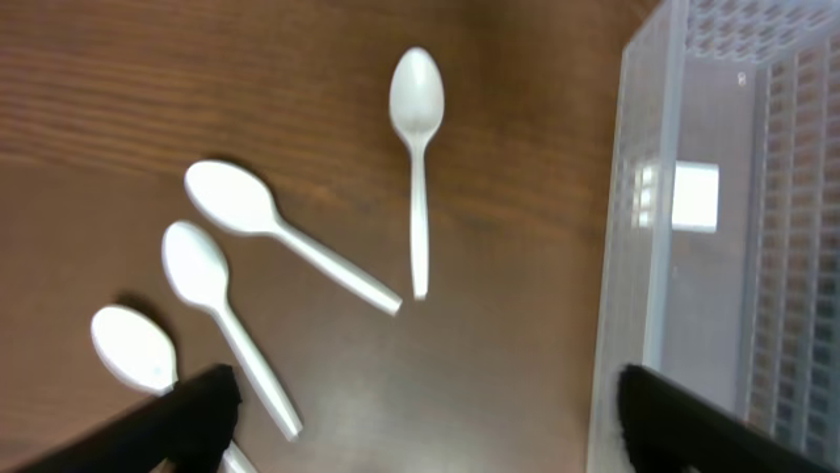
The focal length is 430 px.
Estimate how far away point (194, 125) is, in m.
0.301
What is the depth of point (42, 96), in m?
0.299
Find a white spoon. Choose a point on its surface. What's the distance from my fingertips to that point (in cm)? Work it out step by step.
Where the fingertips would meet: at (418, 388), depth: about 9.5 cm
White spoon: at (229, 192), depth: about 28.9 cm
Ahead = object depth - fingertip depth = 28.9 - 9.5 = 19.4 cm
Right of the fingertips: about -13.1 cm
Down from the fingertips: about -6.4 cm
Total distance = sqrt(ahead^2 + right^2 + down^2) = sqrt(19.4^2 + (-13.1)^2 + (-6.4)^2) = 24.3 cm
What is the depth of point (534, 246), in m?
0.305
